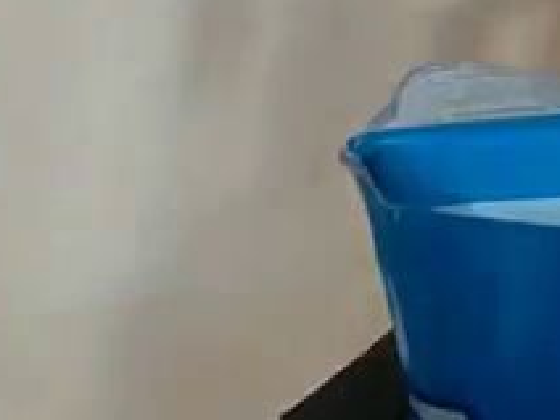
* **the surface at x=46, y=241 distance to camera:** 13.2 inches.
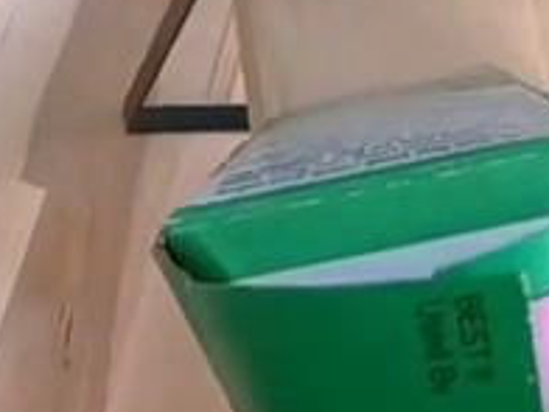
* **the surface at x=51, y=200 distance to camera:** 13.7 inches.
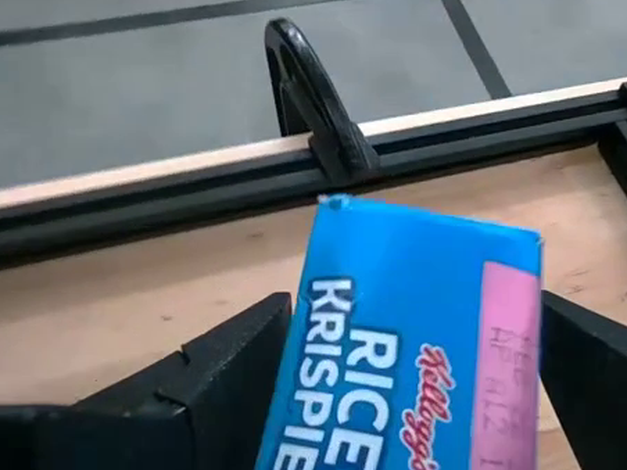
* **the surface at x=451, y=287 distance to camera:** 2.7 inches.
